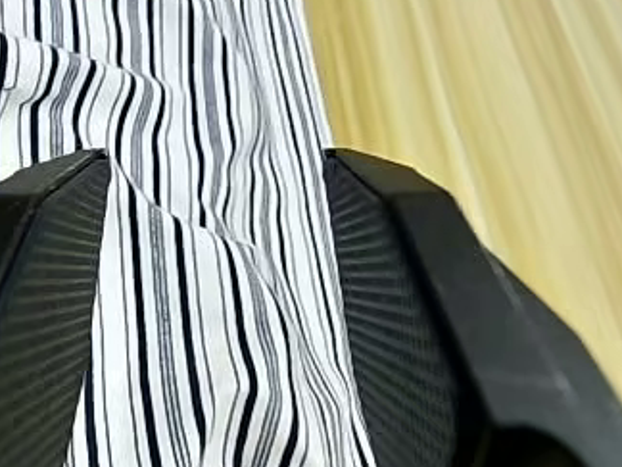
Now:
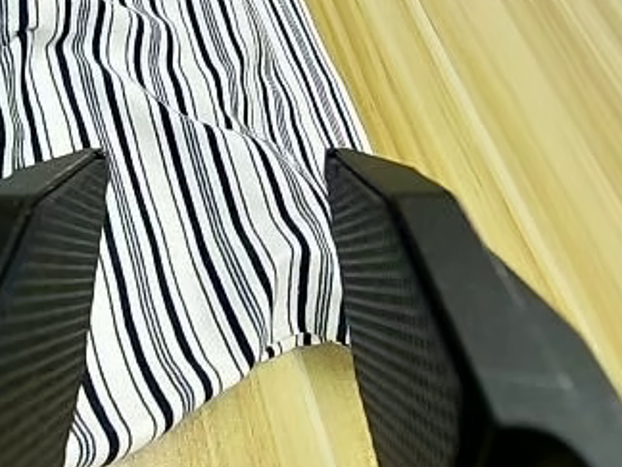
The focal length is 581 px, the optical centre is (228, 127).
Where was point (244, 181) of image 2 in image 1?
[205, 290]
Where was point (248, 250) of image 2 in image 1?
[191, 374]
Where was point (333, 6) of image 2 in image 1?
[349, 90]
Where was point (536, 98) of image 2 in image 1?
[552, 215]
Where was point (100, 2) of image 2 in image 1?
[92, 64]
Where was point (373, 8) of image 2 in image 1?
[392, 96]
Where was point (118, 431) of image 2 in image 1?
out of view
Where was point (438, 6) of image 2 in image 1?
[464, 101]
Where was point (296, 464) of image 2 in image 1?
out of view
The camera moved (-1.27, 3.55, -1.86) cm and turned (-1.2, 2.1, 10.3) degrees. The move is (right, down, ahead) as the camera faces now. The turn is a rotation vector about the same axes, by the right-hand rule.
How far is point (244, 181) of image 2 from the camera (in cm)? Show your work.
Match in image 1: (205, 290)
Lens distortion: small
Without the rotation = (205, 290) rotated by (1.2, -2.1, -10.3) degrees = (212, 281)
Shift in y = 281 - 181 = 100 px
Pixels from centre = 281 - 127 = 154 px
Depth = (focal length * move down - pixels from centre * move ahead) / shift = (581 * 3.55 - 154 * (-1.86)) / 100 = (2062.55 - (-286.44)) / 100 = 2348.99 / 100 = 23.5 cm
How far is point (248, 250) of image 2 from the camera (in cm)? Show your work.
Match in image 1: (191, 374)
Lens distortion: small
Without the rotation = (191, 374) rotated by (1.2, -2.1, -10.3) degrees = (214, 365)
Shift in y = 365 - 250 = 115 px
Pixels from centre = 365 - 127 = 238 px
Depth = (focal length * move down - pixels from centre * move ahead) / shift = (581 * 3.55 - 238 * (-1.86)) / 115 = (2062.55 - (-442.68)) / 115 = 2505.23 / 115 = 21.8 cm
